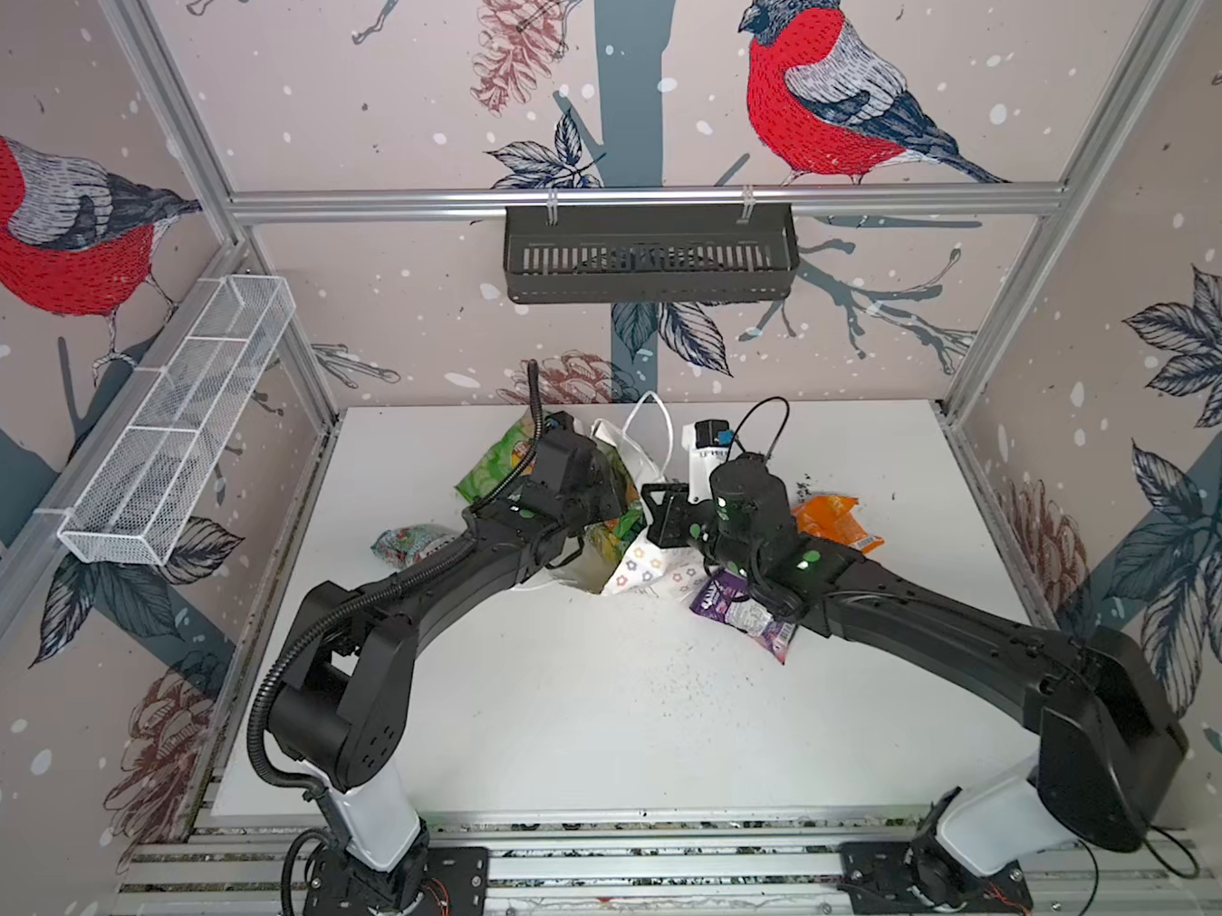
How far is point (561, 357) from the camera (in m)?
1.196
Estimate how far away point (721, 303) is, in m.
1.114
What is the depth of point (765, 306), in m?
1.122
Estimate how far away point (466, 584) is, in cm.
56.4
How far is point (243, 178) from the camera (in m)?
0.934
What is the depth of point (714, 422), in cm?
72.0
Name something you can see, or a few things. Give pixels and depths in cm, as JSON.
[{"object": "horizontal aluminium frame bar", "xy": [535, 198], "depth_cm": 94.5}, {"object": "black hanging wire basket", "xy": [552, 258], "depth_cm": 94.8}]
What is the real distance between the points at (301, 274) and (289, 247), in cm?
4.9
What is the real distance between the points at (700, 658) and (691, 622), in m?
0.052
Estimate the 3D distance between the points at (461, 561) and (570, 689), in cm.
39.6
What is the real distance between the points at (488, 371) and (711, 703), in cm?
69.4
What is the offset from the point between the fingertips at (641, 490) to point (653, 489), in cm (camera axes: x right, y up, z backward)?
1.3, 0.2, 2.7
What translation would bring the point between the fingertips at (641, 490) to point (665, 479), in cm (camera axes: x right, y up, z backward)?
2.7, 1.4, 2.3
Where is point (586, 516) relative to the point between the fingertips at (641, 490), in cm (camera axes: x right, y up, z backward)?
-6.7, -3.0, 3.1
